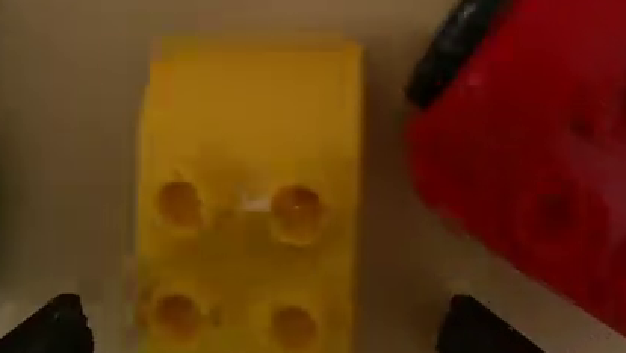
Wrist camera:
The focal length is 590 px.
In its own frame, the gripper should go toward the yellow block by 0.1 in left and 0.6 in up.
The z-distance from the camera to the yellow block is 3.2 in.
